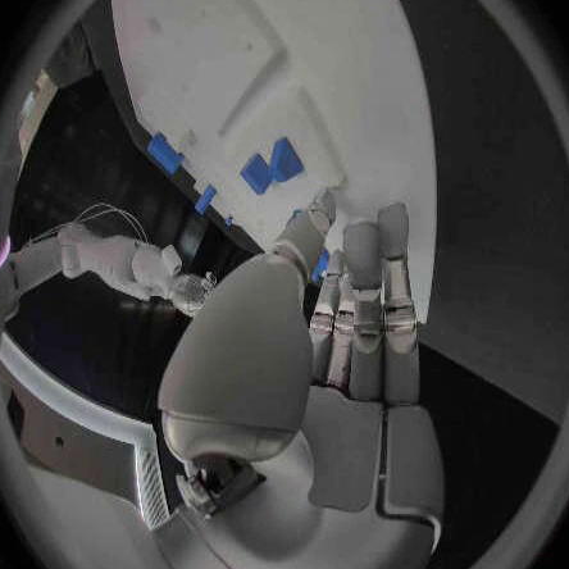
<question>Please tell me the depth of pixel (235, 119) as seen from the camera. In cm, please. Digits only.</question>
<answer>10.5</answer>
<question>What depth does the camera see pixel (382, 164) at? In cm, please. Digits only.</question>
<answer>7.4</answer>
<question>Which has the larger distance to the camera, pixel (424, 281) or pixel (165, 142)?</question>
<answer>pixel (165, 142)</answer>
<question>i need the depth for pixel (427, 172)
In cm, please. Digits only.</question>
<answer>5.8</answer>
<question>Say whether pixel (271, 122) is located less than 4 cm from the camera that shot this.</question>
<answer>no</answer>
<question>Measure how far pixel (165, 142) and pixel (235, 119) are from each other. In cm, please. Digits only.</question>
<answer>19.5</answer>
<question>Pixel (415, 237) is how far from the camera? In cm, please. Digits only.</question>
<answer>9.3</answer>
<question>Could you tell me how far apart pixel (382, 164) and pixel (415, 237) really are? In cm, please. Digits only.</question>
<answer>4.8</answer>
